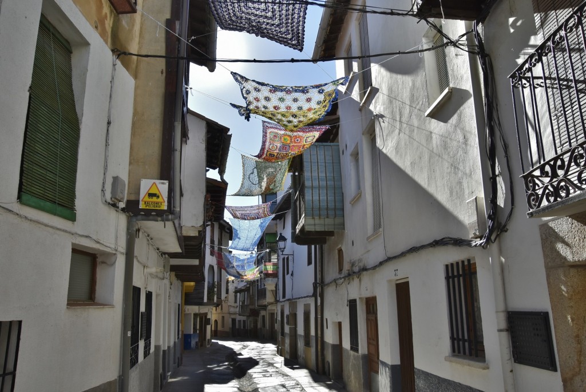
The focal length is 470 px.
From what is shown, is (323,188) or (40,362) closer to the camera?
(40,362)

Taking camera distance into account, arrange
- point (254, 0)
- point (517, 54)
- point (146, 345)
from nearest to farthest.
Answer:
point (517, 54) < point (254, 0) < point (146, 345)

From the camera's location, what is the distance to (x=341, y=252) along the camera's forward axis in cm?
1347

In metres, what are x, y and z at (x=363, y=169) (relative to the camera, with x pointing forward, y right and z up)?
(10.66, 1.61, 0.60)

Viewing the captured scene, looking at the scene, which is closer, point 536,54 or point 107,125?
point 536,54

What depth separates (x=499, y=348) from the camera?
4863 mm

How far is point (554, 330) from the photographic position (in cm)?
409

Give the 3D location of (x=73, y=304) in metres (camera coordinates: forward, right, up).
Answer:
(5.21, -2.45, -1.21)

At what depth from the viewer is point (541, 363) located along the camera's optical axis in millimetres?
4242

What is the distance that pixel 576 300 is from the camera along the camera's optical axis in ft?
12.8

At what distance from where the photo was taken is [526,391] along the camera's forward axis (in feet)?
14.8

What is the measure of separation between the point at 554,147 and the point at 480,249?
180 cm

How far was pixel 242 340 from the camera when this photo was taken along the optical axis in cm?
4331

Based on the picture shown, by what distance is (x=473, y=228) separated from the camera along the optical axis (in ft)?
17.7

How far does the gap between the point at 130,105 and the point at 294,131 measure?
4630 millimetres

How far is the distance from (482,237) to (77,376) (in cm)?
466

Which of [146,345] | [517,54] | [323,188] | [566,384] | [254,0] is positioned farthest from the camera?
[323,188]

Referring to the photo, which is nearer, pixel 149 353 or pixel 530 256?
pixel 530 256

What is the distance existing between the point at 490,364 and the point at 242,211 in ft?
47.8

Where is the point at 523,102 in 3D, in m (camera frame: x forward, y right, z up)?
(4.38, 2.15, 0.88)

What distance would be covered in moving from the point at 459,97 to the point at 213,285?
2837cm

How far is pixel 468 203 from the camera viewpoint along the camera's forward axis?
5.51 m

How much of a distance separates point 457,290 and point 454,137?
6.66ft
